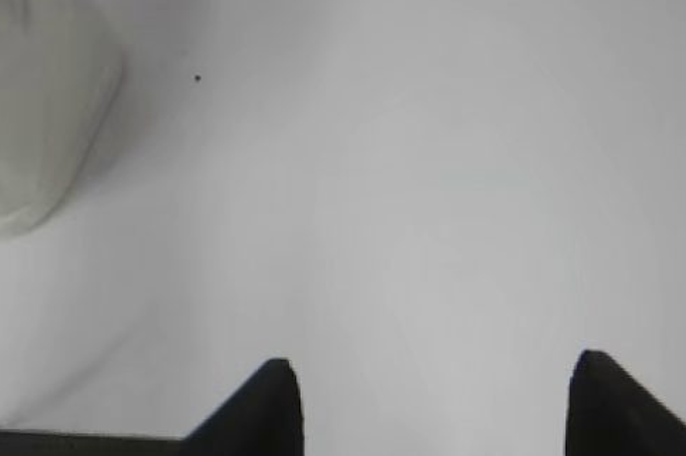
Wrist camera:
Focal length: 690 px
**Question:** If I want the fingers aimed exactly at the bag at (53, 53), how do I shift them without going forward? Answer in m.
**Answer:** left: 0.167 m and up: 0.031 m

**Question:** how far do the fingers have to go forward to get to the bag
Answer in m.
**Answer:** 0.231 m

